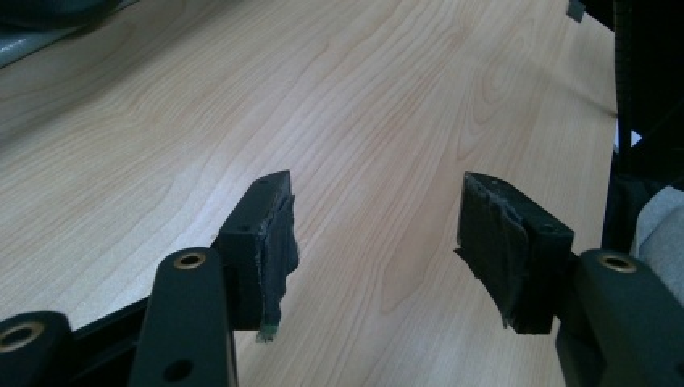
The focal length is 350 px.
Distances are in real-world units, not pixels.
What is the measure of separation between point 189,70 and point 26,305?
0.147 meters

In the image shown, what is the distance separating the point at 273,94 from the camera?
22.7cm

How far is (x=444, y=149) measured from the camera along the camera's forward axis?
0.255m

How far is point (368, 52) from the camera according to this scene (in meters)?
0.275

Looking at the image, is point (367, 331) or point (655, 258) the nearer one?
point (367, 331)

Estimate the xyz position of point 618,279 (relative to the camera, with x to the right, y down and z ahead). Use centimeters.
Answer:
(5.0, 1.6, 6.3)

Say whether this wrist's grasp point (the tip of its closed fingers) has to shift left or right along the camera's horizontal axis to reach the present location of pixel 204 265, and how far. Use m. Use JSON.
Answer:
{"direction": "left", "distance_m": 0.036}

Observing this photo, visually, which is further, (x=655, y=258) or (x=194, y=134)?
(x=655, y=258)

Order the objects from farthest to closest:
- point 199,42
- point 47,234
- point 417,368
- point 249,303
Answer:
point 199,42
point 417,368
point 47,234
point 249,303

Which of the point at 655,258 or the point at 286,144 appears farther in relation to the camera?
the point at 655,258

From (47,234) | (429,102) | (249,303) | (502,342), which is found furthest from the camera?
(429,102)

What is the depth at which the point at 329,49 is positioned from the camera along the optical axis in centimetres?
26.3

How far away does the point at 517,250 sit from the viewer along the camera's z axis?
7.7cm

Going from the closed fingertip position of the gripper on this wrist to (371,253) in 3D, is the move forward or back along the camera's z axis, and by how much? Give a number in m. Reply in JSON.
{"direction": "forward", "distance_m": 0.086}

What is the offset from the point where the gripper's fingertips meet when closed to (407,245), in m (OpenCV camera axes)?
(0.029, 0.024, 0.096)

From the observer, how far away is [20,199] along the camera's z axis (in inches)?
6.16

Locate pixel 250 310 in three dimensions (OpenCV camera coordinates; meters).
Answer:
(-0.020, 0.025, 0.075)

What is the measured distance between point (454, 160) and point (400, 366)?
0.475ft

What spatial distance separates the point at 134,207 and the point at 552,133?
0.322m

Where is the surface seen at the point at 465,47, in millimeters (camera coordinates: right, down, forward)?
(113, -134, 320)

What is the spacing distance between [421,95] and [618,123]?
225 mm

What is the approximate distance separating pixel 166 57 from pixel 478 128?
0.227 m

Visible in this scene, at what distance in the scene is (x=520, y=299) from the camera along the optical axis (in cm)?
7.7

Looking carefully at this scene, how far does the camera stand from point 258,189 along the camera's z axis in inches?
3.63

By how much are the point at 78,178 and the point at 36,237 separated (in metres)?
0.032

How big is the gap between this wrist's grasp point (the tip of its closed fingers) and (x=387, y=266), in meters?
0.094

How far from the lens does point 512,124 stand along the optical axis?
0.293 metres
